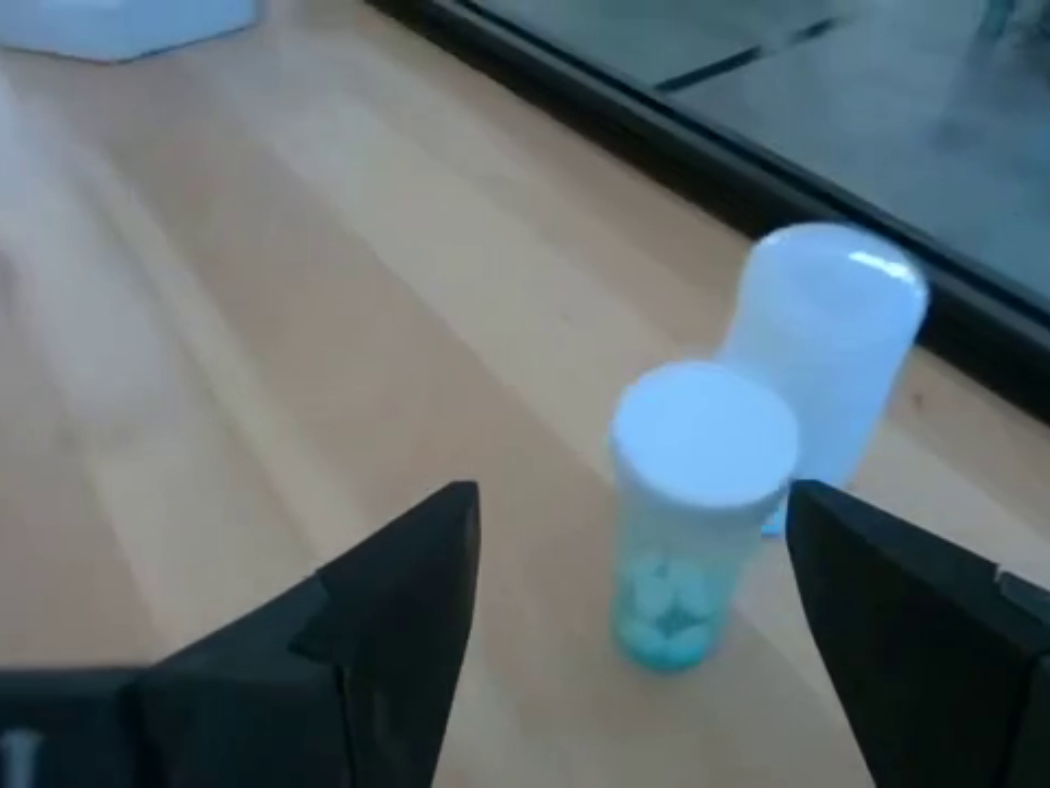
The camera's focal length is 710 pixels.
Q1. What does the green-tinted medicine bottle measure across (mm)?
A1. 23 mm

Q2. depth of the green-tinted medicine bottle
(Unit: mm)
A2. 102 mm

